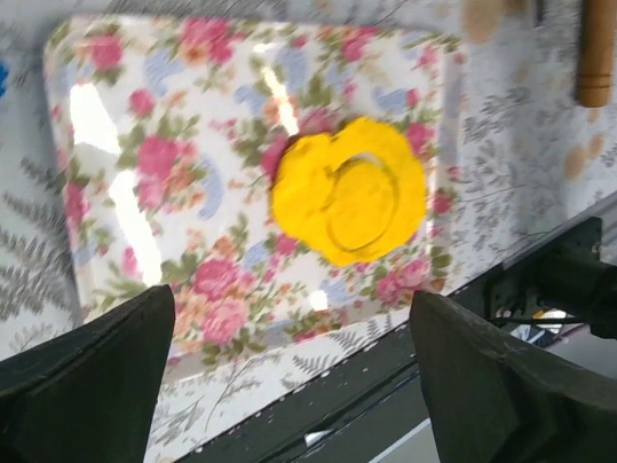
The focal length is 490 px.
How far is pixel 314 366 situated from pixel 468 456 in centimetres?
29.9

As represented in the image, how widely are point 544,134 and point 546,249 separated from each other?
122 mm

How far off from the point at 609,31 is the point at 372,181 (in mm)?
297

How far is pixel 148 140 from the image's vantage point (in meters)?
0.277

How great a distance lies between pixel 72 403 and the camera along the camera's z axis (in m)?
0.082

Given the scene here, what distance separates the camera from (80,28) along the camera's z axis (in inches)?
9.74

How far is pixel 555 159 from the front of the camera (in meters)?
0.510

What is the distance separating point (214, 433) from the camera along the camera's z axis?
354mm

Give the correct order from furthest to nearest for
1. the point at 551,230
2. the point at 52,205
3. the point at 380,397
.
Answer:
1. the point at 551,230
2. the point at 380,397
3. the point at 52,205

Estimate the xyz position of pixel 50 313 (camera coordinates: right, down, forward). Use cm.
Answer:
(-14.5, 4.6, 27.2)

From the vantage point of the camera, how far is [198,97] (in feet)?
0.945

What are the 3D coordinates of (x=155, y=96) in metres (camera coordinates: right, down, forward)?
(-0.086, -0.075, 0.274)

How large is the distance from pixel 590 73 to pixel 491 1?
0.488 ft

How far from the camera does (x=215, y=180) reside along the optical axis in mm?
305

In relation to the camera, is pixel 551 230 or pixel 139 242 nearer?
pixel 139 242

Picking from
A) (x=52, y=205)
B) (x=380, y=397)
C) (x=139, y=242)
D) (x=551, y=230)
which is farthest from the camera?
(x=551, y=230)

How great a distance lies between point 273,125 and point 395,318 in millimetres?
209

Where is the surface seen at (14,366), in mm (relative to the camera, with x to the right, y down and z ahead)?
(-52, 24, 84)

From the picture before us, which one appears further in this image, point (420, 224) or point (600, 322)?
point (600, 322)

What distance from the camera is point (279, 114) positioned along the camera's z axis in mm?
318

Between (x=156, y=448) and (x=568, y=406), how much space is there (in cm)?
32.3

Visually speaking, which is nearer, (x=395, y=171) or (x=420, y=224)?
(x=395, y=171)

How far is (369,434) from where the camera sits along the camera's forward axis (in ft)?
1.456
